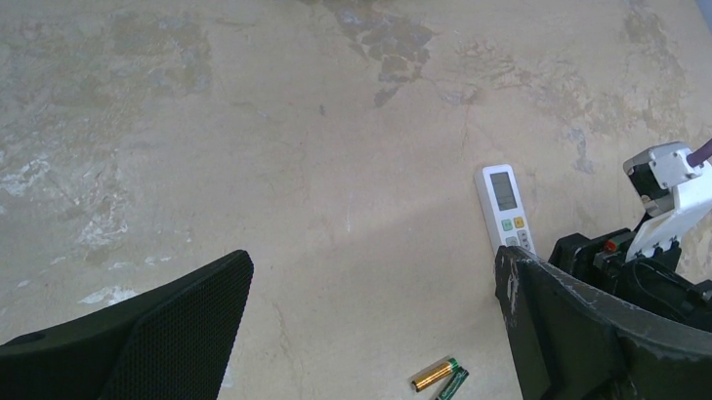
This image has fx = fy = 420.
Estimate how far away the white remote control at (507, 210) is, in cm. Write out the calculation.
Real size ≈ 4.0 cm
Opposite edges: (485, 216), (522, 206)
Size in pixels = sqrt((522 - 485)^2 + (216 - 206)^2) = 38 px
Distance = focal length * real size / size in pixels = 420 * 4.0 / 38 = 44.2 cm
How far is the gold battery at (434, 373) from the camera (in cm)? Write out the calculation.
Real size ≈ 4.2 cm
Opposite edges: (414, 385), (456, 361)
Size in pixels = sqrt((456 - 414)^2 + (385 - 361)^2) = 48 px
Distance = focal length * real size / size in pixels = 420 * 4.2 / 48 = 36.8 cm
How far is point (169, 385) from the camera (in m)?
0.09
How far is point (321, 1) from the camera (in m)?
0.42
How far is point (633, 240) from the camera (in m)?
0.28
